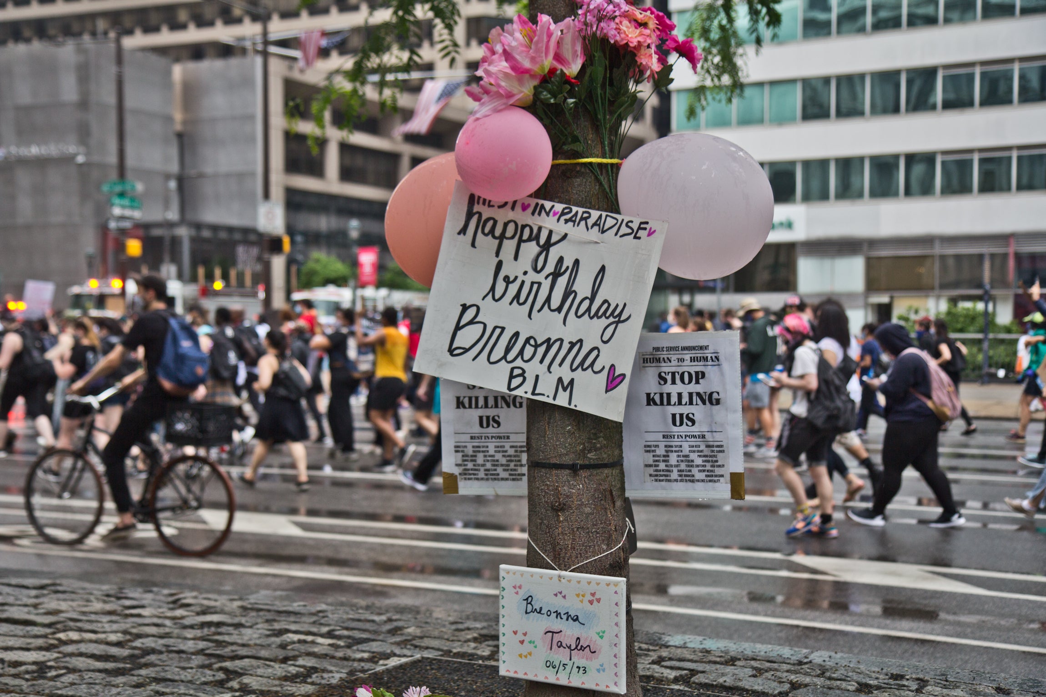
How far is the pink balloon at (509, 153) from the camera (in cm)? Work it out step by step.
Opposite edges: (454, 153), (552, 153)
Actual span ≈ 29.9 cm
Span in the image = 552 - 454 = 98 px
Focal length ≈ 1020 px
Depth = focal length * actual span / span in the image = 1020 * 29.9 / 98 = 311.2 cm
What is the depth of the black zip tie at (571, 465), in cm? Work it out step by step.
Opposite edges: (530, 466), (623, 464)
Actual span ≈ 29.1 cm
Span in the image = sqrt((623 - 530)^2 + (466 - 464)^2) = 93 px
Depth = focal length * actual span / span in the image = 1020 * 29.1 / 93 = 319.2 cm
